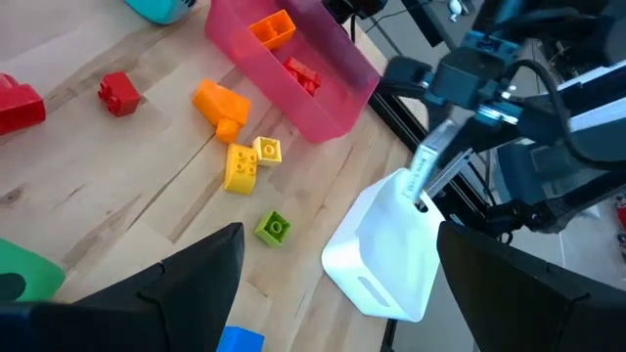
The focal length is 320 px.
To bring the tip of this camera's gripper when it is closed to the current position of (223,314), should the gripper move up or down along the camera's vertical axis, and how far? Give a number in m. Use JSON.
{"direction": "down", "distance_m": 0.019}

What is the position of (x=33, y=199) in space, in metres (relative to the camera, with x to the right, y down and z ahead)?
(-0.238, 0.018, 0.264)

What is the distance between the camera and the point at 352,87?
1.934ft

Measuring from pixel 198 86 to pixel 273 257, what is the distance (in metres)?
0.23

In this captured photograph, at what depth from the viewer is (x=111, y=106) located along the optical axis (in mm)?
315

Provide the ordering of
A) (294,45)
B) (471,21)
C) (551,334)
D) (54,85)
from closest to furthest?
(551,334) → (54,85) → (294,45) → (471,21)

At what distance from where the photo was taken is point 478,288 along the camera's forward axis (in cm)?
8.5

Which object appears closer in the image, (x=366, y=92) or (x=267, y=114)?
(x=267, y=114)

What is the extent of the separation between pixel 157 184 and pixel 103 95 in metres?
0.10

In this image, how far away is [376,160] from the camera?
1.925 ft

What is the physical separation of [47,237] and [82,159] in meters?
0.07

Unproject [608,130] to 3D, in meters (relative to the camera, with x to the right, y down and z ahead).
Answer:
(1.881, -0.311, 2.012)

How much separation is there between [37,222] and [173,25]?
278 millimetres

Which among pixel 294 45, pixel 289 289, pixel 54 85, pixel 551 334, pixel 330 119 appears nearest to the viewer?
pixel 551 334

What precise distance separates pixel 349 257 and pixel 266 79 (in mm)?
262

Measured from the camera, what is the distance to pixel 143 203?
316 millimetres

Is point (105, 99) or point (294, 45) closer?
point (105, 99)

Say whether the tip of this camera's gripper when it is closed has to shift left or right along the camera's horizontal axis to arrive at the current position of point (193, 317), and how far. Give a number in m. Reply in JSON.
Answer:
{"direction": "left", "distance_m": 0.038}

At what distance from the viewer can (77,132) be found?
30.0 cm

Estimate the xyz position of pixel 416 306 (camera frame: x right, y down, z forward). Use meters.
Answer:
(0.134, 0.170, 0.420)

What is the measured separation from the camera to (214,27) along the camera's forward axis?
0.41 meters

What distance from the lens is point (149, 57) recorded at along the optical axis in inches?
14.60

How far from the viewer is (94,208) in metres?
0.29

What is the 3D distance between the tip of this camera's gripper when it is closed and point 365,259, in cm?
37.3

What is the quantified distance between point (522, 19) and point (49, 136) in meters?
0.44

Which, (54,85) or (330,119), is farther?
(330,119)

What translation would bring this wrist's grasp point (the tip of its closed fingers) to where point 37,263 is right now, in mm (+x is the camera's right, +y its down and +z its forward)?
(-184, 34, 87)
